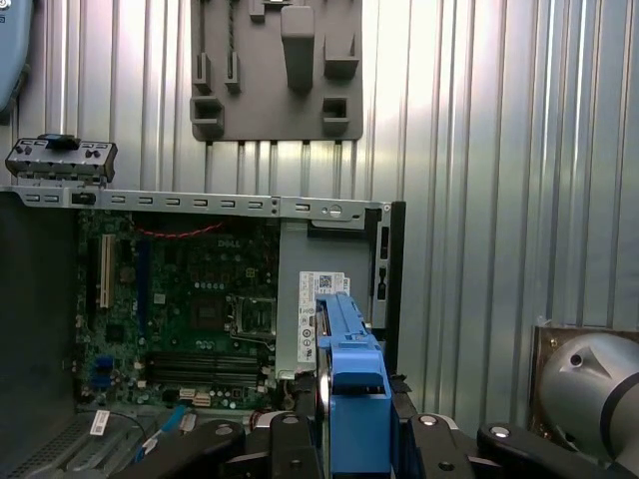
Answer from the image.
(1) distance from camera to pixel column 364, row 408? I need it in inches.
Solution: About 5.2in from the camera.
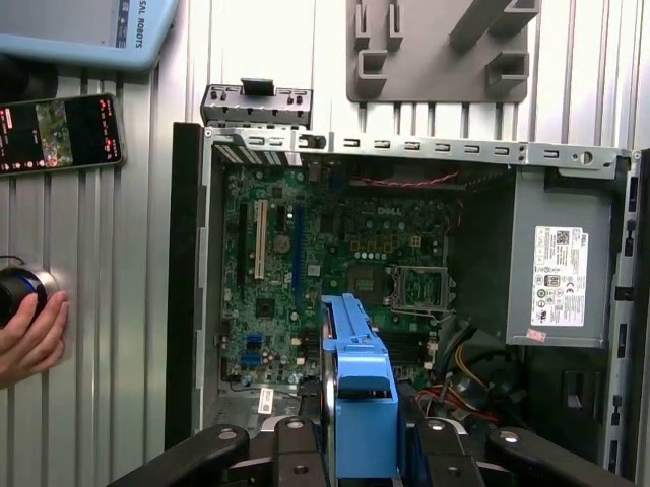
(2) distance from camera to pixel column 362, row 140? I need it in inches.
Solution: About 11.5in from the camera.
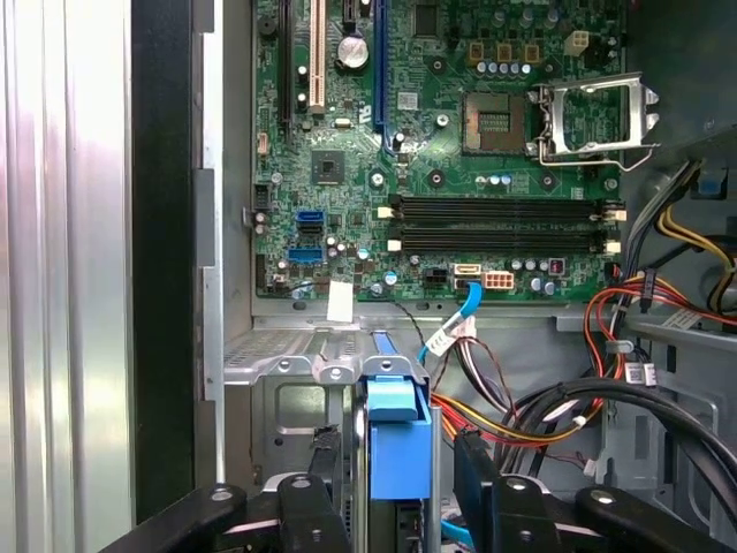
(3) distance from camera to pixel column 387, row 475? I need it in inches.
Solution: About 6.1in from the camera.
